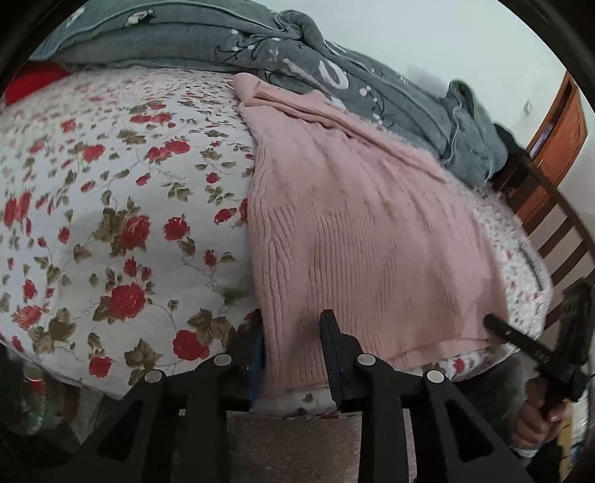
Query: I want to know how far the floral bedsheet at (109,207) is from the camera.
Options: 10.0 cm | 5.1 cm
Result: 10.0 cm
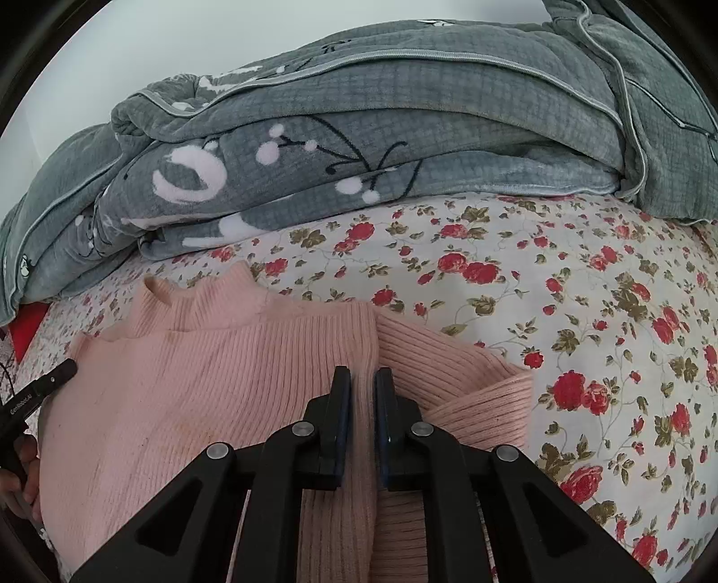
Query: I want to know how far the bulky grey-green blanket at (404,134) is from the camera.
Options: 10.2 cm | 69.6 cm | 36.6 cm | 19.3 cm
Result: 19.3 cm
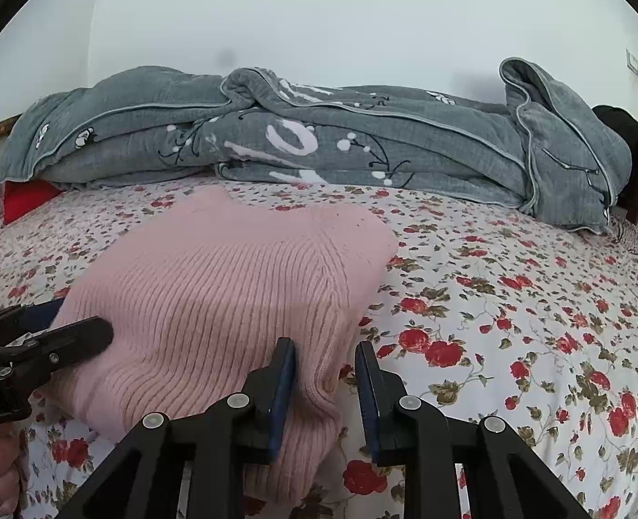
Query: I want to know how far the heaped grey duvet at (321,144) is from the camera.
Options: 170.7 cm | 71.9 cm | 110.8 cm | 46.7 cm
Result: 46.7 cm
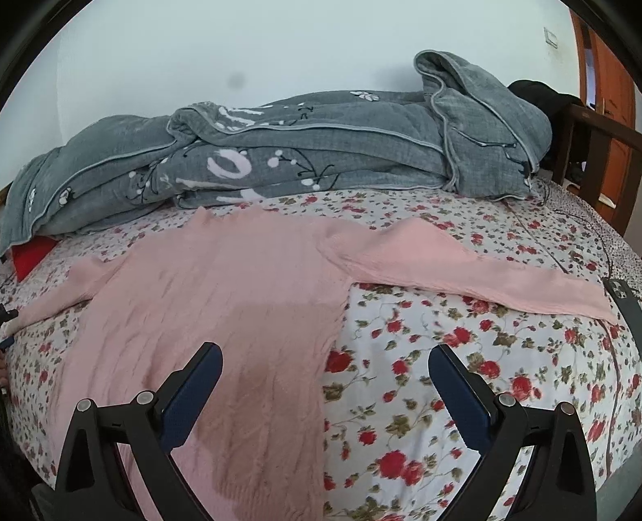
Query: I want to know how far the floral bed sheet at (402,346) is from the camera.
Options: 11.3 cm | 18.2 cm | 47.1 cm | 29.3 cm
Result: 18.2 cm
